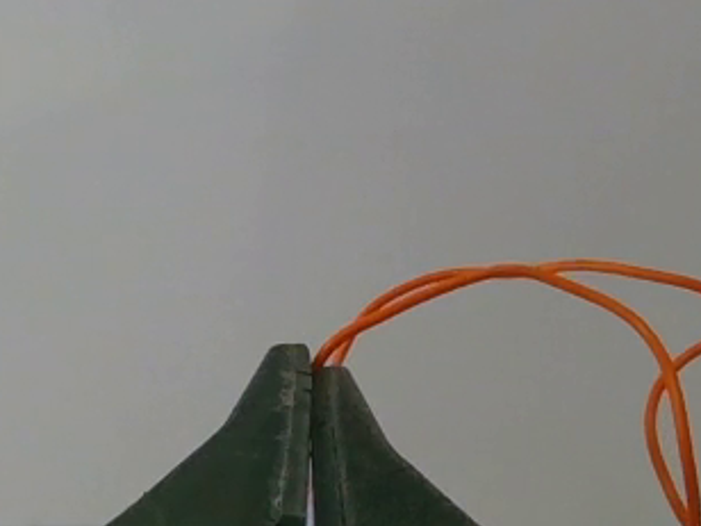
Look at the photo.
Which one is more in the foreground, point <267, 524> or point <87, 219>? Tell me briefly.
Depth-wise, of point <267, 524> and point <87, 219>, the nearer is point <267, 524>.

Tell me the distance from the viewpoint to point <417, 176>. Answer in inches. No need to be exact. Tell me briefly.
The depth of point <417, 176> is 16 in.

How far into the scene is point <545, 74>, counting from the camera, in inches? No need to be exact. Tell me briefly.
The picture puts point <545, 74> at a depth of 15 in.

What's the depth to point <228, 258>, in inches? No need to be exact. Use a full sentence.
In this image, the depth of point <228, 258> is roughly 16 in.

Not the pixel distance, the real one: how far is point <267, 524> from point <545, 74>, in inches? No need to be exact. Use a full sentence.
A string stretched from point <267, 524> to point <545, 74> would measure 13 in.

